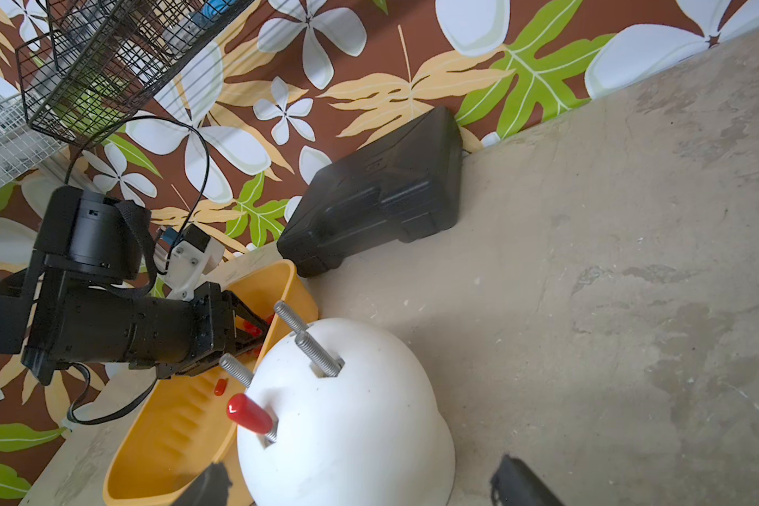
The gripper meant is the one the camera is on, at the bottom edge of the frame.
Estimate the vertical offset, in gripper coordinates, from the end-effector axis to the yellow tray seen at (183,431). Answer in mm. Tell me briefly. It's 227 mm down.
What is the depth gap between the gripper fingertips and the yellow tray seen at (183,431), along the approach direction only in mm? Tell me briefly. Approx. 218 mm.
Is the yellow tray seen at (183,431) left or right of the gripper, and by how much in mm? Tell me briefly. Around 192 mm to the left.
